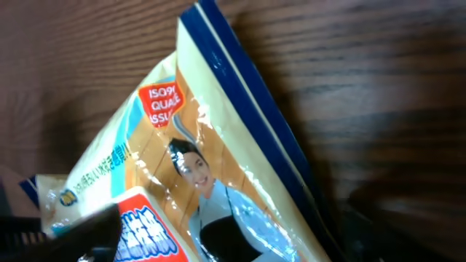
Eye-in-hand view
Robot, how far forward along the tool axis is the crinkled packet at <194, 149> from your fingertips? 1.4 cm.
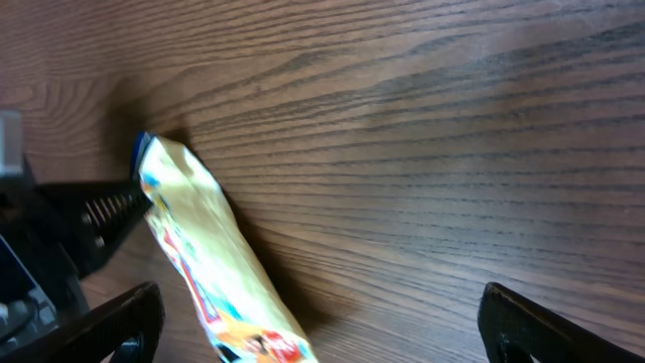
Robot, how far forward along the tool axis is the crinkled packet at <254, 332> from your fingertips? 10.4 cm.
